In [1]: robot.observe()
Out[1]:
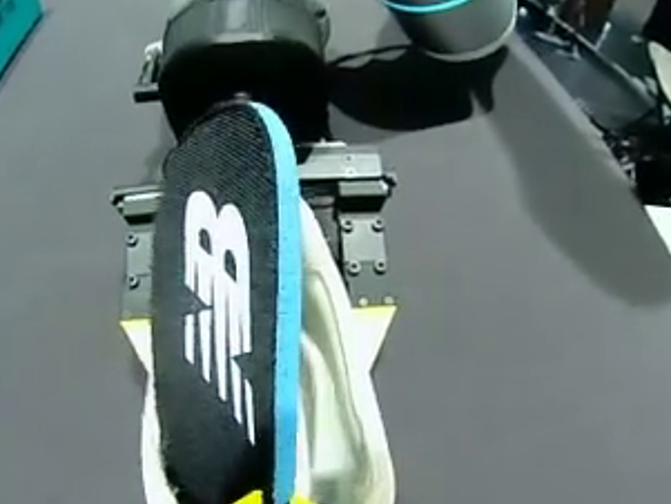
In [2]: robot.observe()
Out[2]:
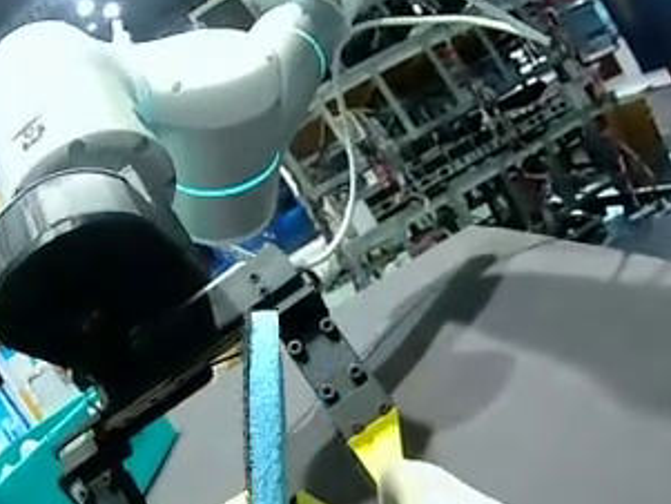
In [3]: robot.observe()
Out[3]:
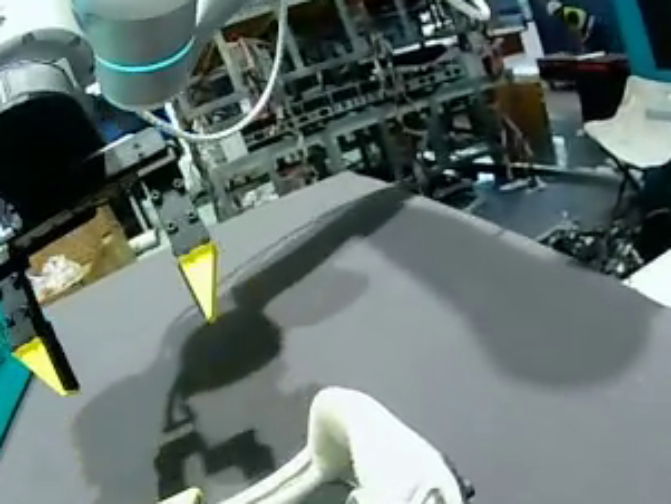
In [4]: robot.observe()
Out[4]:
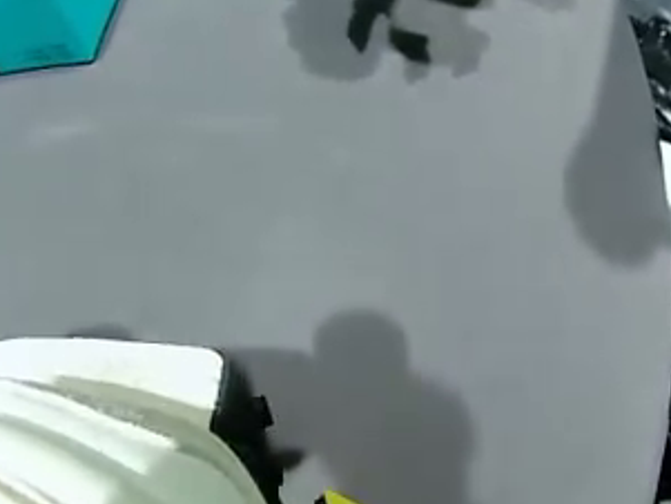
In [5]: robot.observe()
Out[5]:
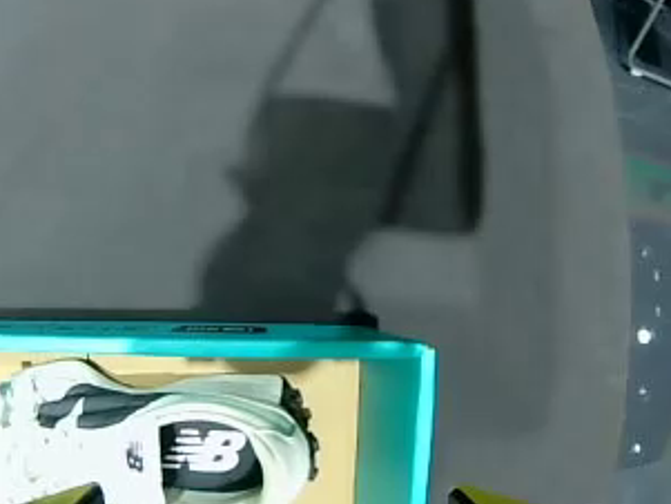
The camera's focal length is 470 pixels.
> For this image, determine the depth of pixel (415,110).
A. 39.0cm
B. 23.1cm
A
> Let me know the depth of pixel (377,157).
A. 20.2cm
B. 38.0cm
B
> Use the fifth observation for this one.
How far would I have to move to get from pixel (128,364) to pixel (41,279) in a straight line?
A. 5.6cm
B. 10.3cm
B
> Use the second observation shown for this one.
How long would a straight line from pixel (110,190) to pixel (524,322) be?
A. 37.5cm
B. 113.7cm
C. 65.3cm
A
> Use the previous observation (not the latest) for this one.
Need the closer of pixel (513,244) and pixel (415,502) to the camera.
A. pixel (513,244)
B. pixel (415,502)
B
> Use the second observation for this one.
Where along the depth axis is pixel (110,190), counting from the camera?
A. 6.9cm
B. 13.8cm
B
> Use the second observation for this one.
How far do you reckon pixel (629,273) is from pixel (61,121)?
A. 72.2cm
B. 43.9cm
B
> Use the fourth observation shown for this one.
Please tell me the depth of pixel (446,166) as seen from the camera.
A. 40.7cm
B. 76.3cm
A
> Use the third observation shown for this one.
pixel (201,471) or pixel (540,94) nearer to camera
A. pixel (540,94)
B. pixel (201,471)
B
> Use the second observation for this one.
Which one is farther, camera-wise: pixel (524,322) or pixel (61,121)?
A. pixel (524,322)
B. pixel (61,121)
A
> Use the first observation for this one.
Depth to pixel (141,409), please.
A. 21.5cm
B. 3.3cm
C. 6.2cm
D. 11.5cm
A
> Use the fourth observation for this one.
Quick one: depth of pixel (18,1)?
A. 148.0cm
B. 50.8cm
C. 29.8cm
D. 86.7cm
C
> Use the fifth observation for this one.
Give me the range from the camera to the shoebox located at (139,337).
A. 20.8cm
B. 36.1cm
A
